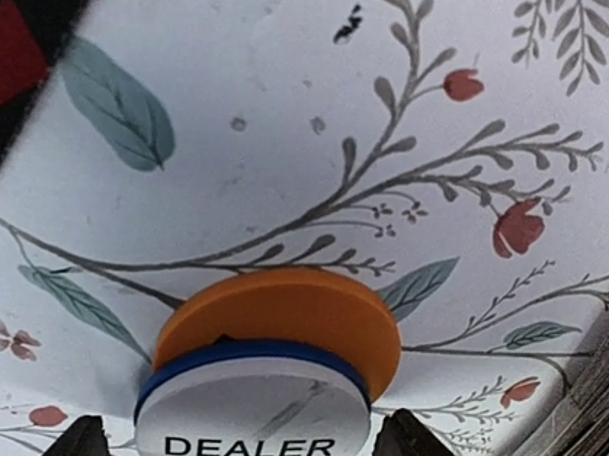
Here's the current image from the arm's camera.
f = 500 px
Picture-wise, does getting the white DEALER disc @ (257, 424) to the orange disc @ (326, 311) require moving it down or up?

Up.

Which sideways direction is away from the orange disc @ (326, 311) for the gripper, left or right?

Left.

